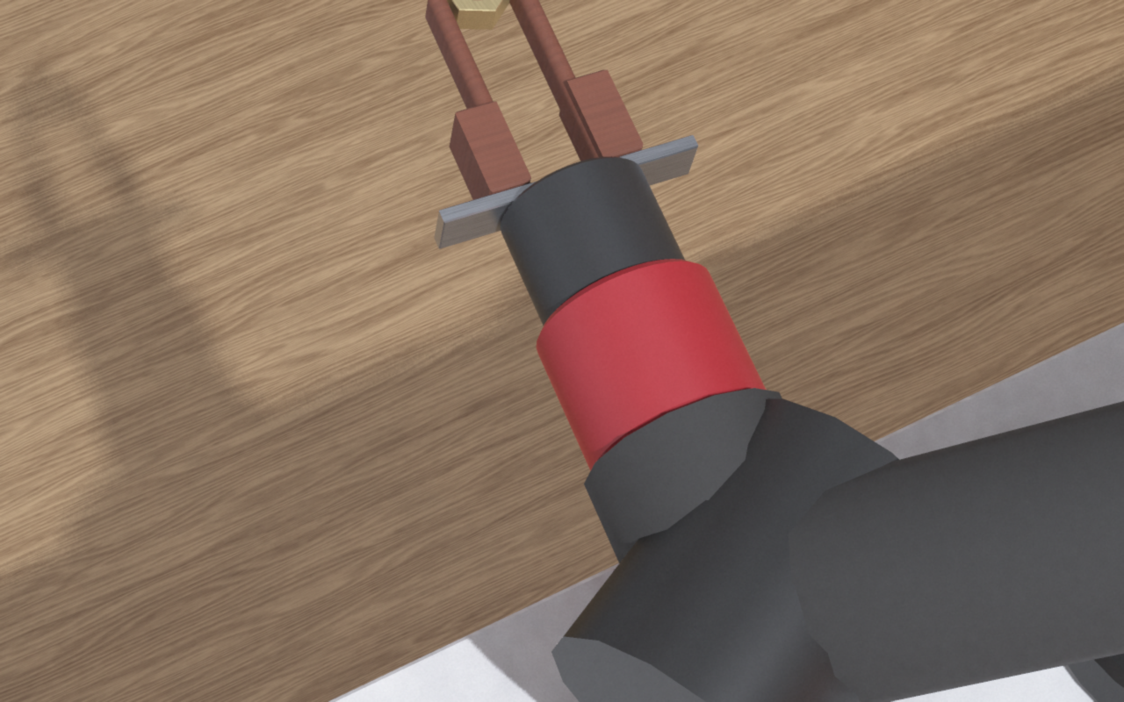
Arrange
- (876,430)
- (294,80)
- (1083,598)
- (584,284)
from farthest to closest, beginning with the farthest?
(294,80) → (876,430) → (584,284) → (1083,598)

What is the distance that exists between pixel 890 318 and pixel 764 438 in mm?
1211

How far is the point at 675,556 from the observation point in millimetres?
865

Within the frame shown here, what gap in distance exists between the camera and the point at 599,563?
1.977 m

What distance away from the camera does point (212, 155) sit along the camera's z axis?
215.8cm

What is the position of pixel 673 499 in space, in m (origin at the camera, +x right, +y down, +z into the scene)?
(0.039, 0.052, 0.882)

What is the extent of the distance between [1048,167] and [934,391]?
0.244 m

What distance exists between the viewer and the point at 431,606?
1.961 metres

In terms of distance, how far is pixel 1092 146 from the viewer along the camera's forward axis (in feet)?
7.079

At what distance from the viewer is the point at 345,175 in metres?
2.148

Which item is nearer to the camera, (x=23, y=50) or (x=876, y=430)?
(x=876, y=430)

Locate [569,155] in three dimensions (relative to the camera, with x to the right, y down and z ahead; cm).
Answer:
(0.6, -16.8, 215.6)

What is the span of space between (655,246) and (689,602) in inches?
5.91

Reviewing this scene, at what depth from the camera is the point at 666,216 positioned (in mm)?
2127

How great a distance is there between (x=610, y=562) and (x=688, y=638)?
113.8 cm

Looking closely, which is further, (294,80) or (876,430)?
(294,80)

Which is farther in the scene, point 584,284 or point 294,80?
point 294,80

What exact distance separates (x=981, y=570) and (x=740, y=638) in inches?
3.33

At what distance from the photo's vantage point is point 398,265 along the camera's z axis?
2.106 meters

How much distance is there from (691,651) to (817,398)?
121.8 cm

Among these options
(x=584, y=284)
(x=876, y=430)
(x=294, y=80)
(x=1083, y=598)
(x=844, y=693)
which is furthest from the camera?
(x=294, y=80)

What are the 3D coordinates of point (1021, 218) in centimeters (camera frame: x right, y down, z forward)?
(39.0, -11.2, 212.4)

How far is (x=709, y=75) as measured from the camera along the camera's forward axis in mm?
2194
